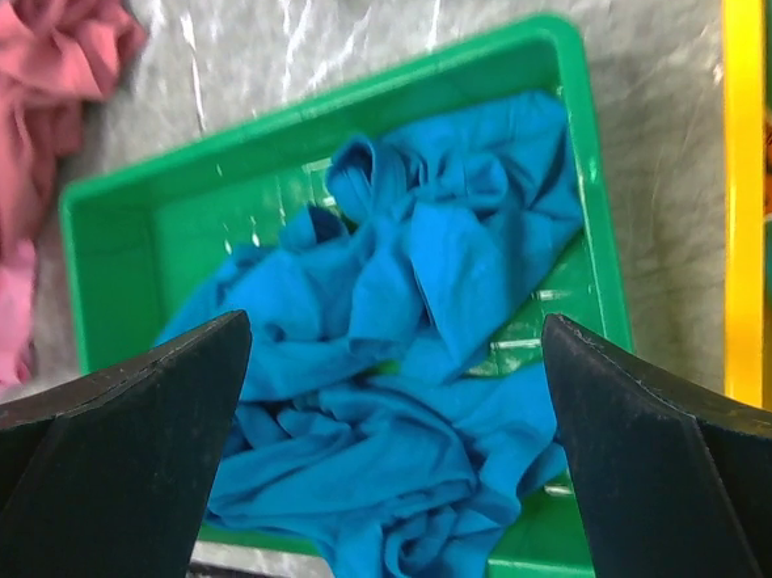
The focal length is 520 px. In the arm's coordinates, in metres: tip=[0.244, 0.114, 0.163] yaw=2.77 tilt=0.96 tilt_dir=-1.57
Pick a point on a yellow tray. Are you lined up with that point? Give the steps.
Yellow tray: pixel (758, 384)
Where the gripper would land if lowered straight down: (523, 294)
Offset right in the picture ≈ 0.099 m
Offset up in the picture ≈ -0.027 m
Picture right, in the arm's axes = (cos(yaw), sin(yaw)) = (cos(2.77), sin(2.77)) = (-0.932, 0.363)
Picture up, in the arm's axes = (-sin(yaw), cos(yaw)) = (-0.363, -0.932)
Move = offset right × picture right + offset up × picture up = 0.099 × (-0.932, 0.363) + (-0.027) × (-0.363, -0.932) = (-0.082, 0.061) m
Goal = tip + move = (0.244, 0.114) + (-0.082, 0.061) = (0.162, 0.175) m
Length of the move = √((-0.082)² + 0.061²) = 0.102 m
Lined up (within 0.02 m)? 0.102 ≥ 0.02, so no
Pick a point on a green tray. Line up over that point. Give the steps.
Green tray: pixel (148, 227)
Where the gripper would land if lowered straight down: (523, 294)
Offset right in the picture ≈ -0.312 m
Offset up in the picture ≈ 0.044 m
Picture right, in the arm's axes = (cos(yaw), sin(yaw)) = (cos(2.77), sin(2.77)) = (-0.932, 0.363)
Picture up, in the arm's axes = (-sin(yaw), cos(yaw)) = (-0.363, -0.932)
Move = offset right × picture right + offset up × picture up = -0.312 × (-0.932, 0.363) + 0.044 × (-0.363, -0.932) = (0.275, -0.154) m
Goal = tip + move = (0.244, 0.114) + (0.275, -0.154) = (0.519, -0.040) m
Length of the move = √(0.275² + (-0.154)²) = 0.315 m
Lined up to begin with (within 0.02 m)? 0.315 ≥ 0.02, so no
